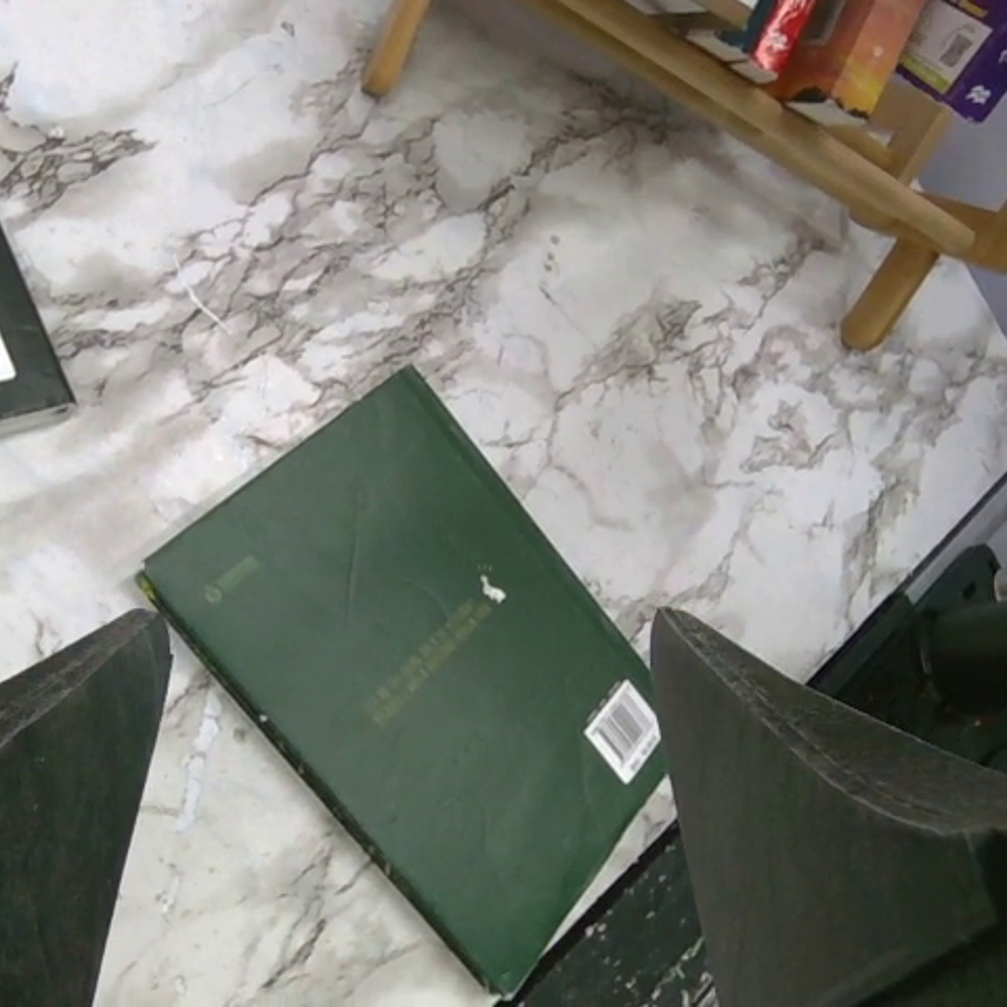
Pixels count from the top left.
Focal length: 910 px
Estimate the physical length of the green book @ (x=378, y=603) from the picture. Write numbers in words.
Twenty-one centimetres
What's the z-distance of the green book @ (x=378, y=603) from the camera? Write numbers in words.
Thirty-six centimetres
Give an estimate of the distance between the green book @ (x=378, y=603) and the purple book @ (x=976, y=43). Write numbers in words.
Thirty-seven centimetres
